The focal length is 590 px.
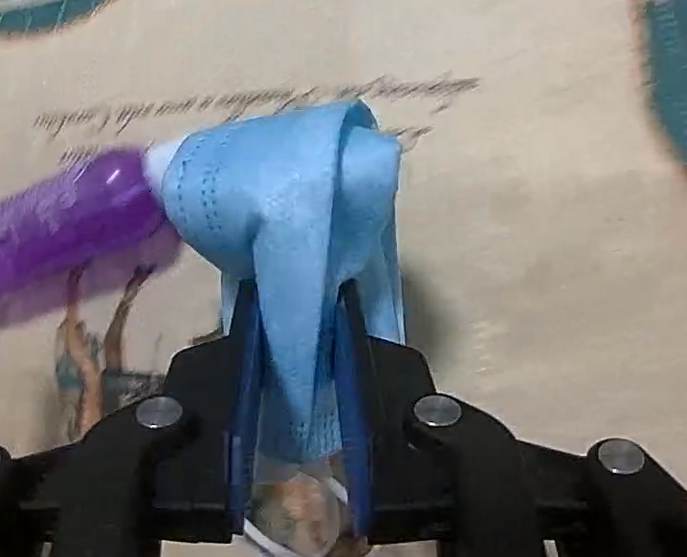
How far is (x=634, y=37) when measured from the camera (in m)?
0.175

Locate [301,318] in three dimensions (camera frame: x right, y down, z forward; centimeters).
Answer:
(-0.8, 0.8, 11.0)

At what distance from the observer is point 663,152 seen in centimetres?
17.0

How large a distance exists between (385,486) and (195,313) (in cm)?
13.0

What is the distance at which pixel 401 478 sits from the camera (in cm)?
7.6

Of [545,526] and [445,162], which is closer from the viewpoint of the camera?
[545,526]

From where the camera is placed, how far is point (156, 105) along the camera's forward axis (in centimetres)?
20.2

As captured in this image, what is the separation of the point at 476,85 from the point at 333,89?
0.160 ft

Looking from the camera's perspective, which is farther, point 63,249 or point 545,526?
point 63,249

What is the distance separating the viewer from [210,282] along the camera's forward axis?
192 mm

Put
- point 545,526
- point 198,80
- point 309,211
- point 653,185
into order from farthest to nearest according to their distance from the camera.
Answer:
point 198,80 > point 653,185 > point 309,211 > point 545,526

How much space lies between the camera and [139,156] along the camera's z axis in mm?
178

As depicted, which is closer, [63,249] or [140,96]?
[63,249]

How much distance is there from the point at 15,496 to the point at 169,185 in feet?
0.242

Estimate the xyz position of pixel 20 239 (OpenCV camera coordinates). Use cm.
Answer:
(-10.7, -0.9, 17.4)

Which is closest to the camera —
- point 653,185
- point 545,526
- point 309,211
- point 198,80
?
point 545,526

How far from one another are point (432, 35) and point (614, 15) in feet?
0.222

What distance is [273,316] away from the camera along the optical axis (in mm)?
111

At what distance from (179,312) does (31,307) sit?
6.1 cm

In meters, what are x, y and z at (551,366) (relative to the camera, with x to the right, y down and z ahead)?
(0.063, 0.028, 0.170)

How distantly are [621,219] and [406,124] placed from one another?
77 mm

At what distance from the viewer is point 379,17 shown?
0.629 ft

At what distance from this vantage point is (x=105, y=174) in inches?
6.86
